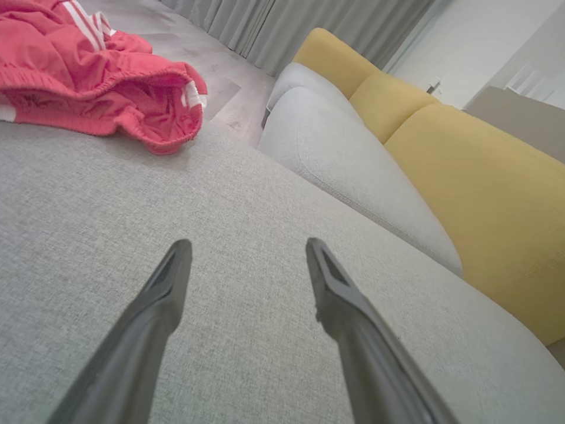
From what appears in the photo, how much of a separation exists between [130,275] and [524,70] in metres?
2.207

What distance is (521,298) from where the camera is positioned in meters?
0.744

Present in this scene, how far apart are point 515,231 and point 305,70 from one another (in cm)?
182.3

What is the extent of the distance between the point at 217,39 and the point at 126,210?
12.168ft

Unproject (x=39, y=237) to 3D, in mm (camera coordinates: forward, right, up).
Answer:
(145, -137, -14)

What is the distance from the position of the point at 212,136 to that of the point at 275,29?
3.476 metres

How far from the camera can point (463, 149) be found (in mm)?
1139

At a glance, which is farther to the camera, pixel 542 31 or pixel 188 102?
pixel 542 31

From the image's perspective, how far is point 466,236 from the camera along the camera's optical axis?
0.901 metres

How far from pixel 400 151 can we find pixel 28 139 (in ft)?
5.090

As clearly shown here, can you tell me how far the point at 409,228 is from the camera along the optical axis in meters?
0.714

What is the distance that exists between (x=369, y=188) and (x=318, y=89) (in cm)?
115.4

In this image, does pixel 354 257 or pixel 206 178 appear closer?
pixel 206 178

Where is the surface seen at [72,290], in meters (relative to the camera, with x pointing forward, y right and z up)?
(0.138, -0.111, -0.042)

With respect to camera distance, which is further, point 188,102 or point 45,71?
point 188,102

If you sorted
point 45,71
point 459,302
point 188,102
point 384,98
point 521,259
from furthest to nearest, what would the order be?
1. point 384,98
2. point 521,259
3. point 459,302
4. point 188,102
5. point 45,71

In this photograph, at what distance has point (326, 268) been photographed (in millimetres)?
90

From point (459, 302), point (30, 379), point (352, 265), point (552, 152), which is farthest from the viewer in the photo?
point (552, 152)

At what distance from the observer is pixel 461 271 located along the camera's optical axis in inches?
31.13

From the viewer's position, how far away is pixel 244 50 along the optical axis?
3365 millimetres

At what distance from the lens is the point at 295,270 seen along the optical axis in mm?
251

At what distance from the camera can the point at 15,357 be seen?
10.7 centimetres

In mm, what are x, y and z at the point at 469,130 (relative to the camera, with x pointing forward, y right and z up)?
(1191, 718, 313)
